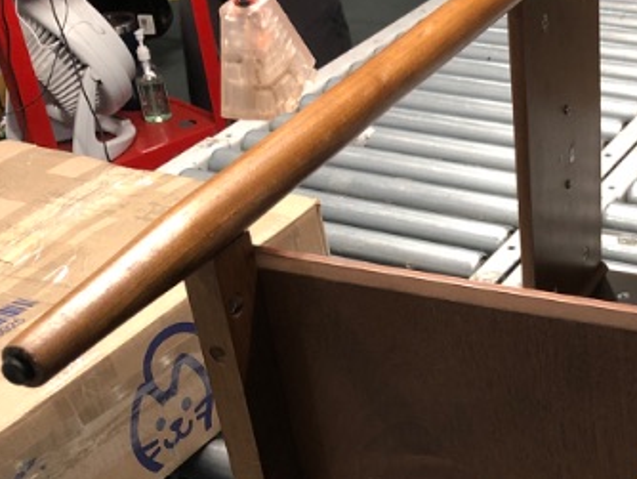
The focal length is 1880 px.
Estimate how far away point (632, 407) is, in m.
1.400
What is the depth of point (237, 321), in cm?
145.2
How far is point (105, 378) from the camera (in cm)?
175.1
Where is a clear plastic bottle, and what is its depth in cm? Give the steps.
Location: (151, 86)
Opposite edges: (138, 29), (159, 123)
Size in pixels = √((159 - 138)² + (123 - 29)²) = 96 px
Actual size ≈ 16.0 cm
Distance from the camera = focal length × actual size / size in pixels = 1880 × 16.0 / 96 = 313.3 cm
